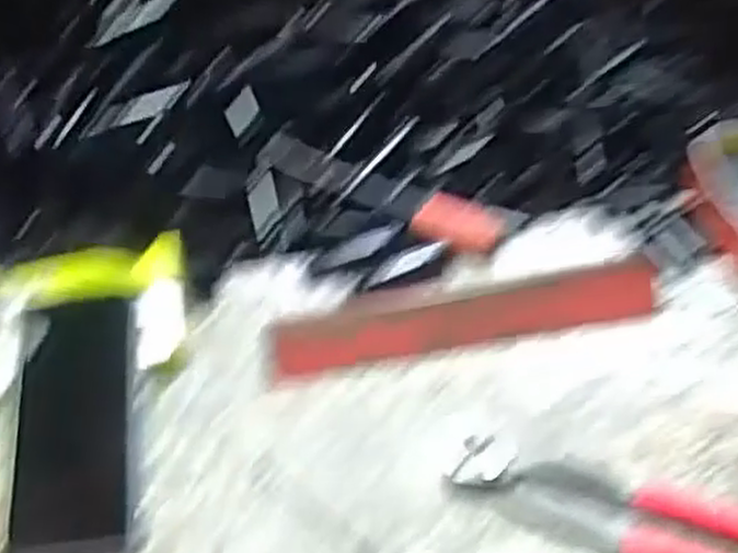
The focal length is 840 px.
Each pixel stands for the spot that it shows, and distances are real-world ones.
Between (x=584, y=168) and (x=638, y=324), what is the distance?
112mm

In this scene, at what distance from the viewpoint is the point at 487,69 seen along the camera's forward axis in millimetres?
581

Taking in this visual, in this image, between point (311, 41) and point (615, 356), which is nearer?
point (615, 356)

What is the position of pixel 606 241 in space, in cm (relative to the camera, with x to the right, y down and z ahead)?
(15.4, -2.3, 54.5)

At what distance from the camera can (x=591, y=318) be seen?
19.56 inches

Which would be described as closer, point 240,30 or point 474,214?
point 474,214

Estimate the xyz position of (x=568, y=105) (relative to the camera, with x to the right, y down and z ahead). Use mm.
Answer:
(135, -115, 569)

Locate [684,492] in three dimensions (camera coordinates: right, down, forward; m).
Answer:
(0.156, 0.107, 0.416)

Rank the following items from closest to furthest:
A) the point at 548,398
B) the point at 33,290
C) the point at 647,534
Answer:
the point at 647,534 → the point at 548,398 → the point at 33,290

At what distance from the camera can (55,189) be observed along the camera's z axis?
1.837ft

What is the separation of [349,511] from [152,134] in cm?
29.0

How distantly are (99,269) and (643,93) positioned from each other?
0.38 metres

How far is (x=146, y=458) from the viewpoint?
0.46 m

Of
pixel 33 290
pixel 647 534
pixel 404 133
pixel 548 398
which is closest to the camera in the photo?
pixel 647 534

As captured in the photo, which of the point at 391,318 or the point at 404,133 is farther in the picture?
the point at 404,133

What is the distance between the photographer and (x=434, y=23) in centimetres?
59.7

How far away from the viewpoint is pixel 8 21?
1.976 feet

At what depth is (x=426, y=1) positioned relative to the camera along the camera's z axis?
609mm

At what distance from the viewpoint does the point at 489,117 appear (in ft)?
1.89

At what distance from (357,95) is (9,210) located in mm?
244

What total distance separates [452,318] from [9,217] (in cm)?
29.9

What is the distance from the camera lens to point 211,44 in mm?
594

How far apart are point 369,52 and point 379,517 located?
32.3 cm
